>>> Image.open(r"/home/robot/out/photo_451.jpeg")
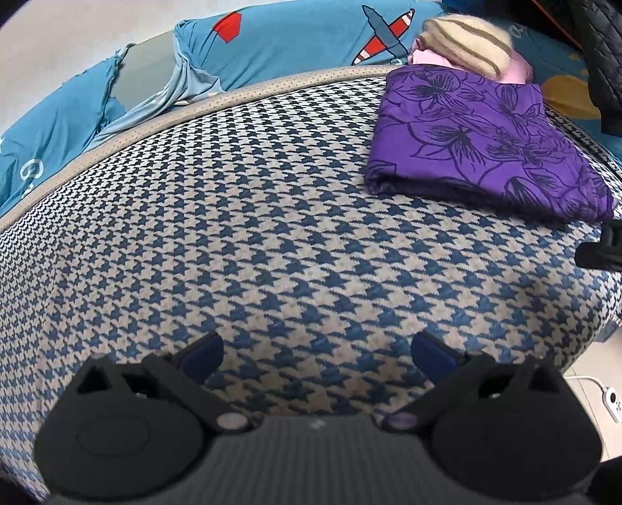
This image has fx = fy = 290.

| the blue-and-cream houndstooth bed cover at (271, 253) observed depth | 24 cm |
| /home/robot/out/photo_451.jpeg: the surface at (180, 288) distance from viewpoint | 22 cm |
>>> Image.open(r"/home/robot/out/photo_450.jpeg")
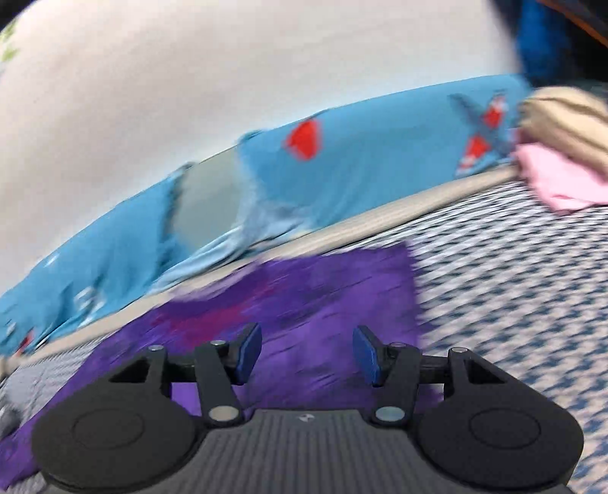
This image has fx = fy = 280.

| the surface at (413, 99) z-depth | 37 cm |
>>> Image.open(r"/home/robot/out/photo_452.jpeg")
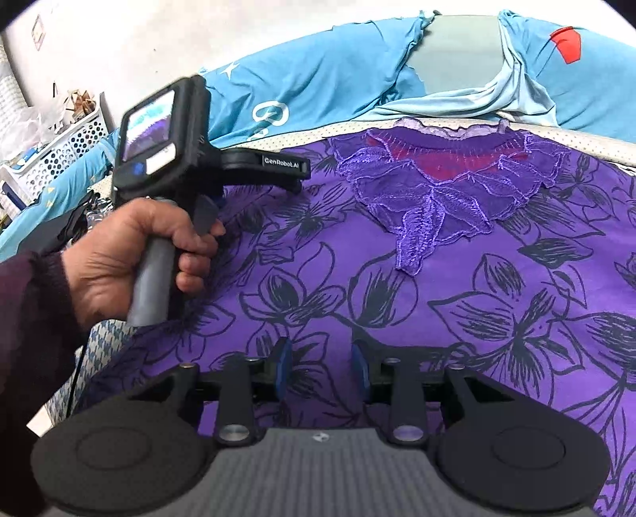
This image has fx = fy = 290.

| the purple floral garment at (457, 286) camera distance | 18 cm |
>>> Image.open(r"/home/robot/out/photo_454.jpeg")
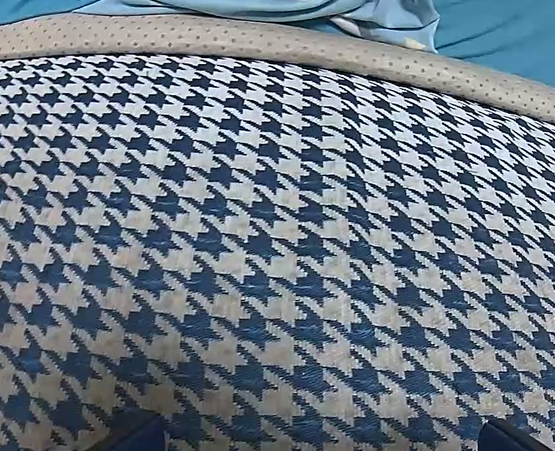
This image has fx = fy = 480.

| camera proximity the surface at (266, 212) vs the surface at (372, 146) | the surface at (266, 212) |
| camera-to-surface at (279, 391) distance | 19 cm |
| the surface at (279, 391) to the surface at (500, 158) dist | 23 cm |
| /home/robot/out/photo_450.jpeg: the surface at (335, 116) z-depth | 37 cm |
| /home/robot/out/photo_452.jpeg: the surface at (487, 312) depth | 16 cm |
